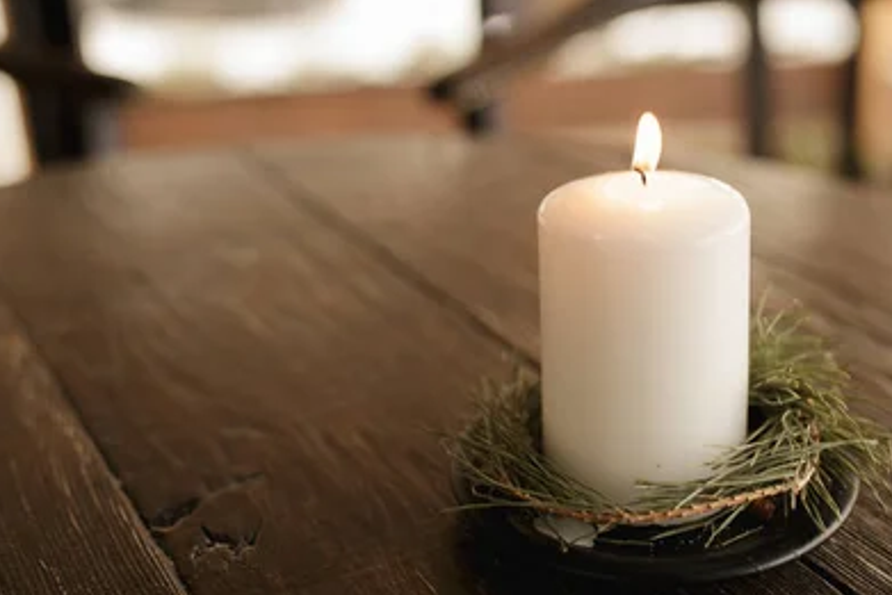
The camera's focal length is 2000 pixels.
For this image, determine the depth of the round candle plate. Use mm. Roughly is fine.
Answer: Depth: 640 millimeters.
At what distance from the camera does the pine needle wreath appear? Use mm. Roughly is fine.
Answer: I'd estimate 643 millimeters.
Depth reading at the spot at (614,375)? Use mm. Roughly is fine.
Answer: Roughly 639 millimeters.
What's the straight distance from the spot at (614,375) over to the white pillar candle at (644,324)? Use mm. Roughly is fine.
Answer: Approximately 20 millimeters.
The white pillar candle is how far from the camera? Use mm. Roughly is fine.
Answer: It's roughly 632 millimeters from the lens.
